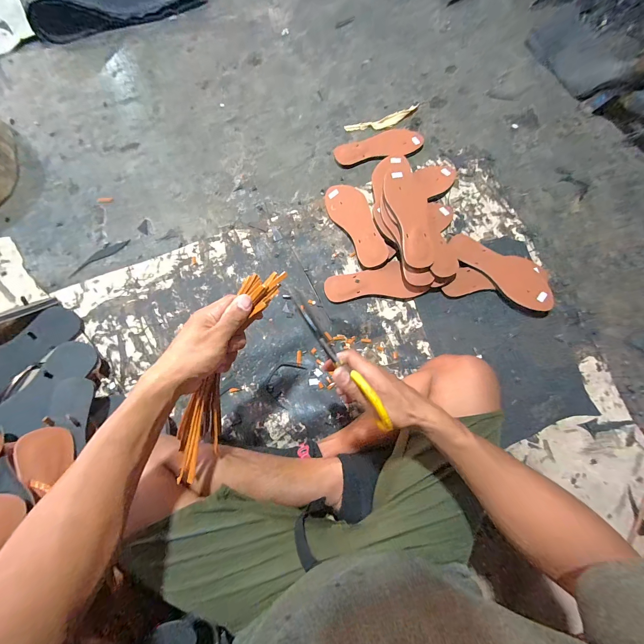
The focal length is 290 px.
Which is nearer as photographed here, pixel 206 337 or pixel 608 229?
pixel 206 337

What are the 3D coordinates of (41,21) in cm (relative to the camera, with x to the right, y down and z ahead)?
(-79.5, -85.2, 81.6)

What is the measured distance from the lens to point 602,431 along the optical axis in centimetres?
59.2

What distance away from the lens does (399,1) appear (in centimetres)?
97.2

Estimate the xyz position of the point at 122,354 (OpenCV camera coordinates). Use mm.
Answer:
(-429, 70, 620)

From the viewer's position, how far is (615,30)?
2.850ft

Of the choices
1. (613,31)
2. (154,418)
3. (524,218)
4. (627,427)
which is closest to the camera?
(154,418)

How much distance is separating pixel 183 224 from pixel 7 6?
999mm

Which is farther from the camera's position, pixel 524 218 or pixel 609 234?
pixel 609 234

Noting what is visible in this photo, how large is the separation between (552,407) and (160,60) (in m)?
1.454

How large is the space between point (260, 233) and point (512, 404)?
0.682 meters

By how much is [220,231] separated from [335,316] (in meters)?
0.361

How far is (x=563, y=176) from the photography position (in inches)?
29.67

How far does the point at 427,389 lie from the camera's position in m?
0.509

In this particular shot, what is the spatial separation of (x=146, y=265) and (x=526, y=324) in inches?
34.53

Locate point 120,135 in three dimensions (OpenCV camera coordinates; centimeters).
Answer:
(-57.9, -53.5, 82.9)

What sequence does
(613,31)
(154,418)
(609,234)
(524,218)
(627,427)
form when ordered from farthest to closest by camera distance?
(613,31) > (609,234) > (524,218) > (627,427) > (154,418)

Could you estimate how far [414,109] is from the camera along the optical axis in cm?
80.7

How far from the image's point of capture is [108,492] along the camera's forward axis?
258 mm

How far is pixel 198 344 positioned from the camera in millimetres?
318

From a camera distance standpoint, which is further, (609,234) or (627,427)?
(609,234)

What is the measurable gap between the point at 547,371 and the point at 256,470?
62.3cm

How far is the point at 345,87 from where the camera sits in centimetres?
88.3
